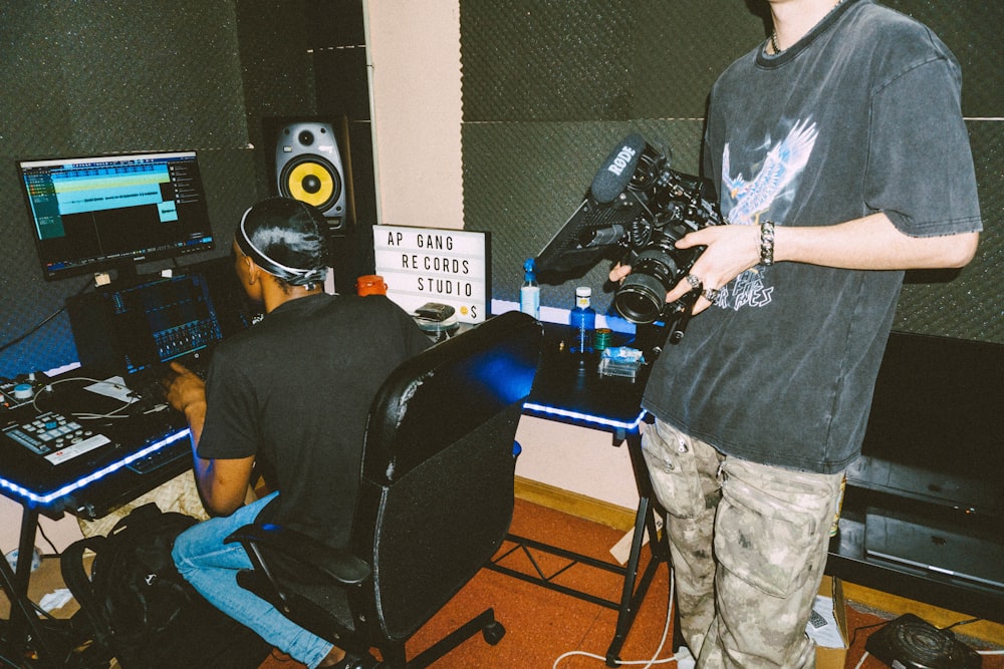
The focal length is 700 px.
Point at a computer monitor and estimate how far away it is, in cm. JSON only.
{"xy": [114, 210], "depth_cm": 176.3}
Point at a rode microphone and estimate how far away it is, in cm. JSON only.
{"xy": [617, 170], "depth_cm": 103.5}
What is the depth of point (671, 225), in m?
1.111
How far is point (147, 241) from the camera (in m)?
1.852
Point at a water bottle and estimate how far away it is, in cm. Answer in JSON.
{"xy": [583, 320], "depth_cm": 200.5}
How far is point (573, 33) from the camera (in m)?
1.905
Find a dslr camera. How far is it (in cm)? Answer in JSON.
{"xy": [638, 230], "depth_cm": 113.0}
